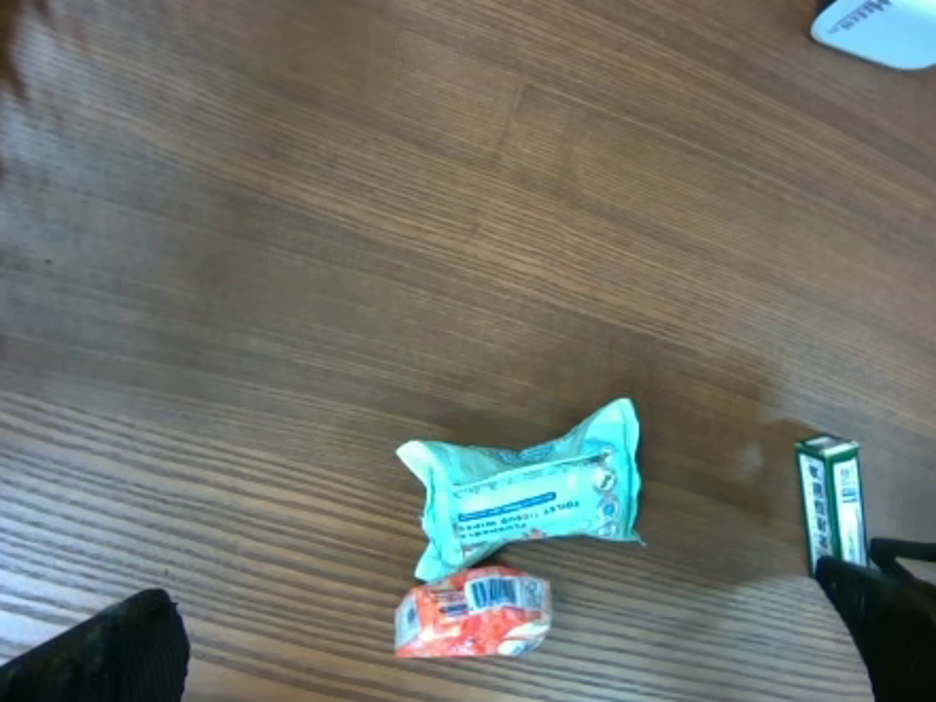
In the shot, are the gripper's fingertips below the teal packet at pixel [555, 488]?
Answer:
yes
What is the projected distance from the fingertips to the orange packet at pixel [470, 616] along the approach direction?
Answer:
roughly 17cm
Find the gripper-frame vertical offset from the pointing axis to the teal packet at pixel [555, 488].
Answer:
down 12cm
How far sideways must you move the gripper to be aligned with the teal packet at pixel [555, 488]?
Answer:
right 1cm
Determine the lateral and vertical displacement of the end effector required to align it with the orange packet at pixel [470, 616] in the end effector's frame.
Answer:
left 3cm and down 17cm
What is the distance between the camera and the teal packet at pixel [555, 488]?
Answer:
roughly 34cm
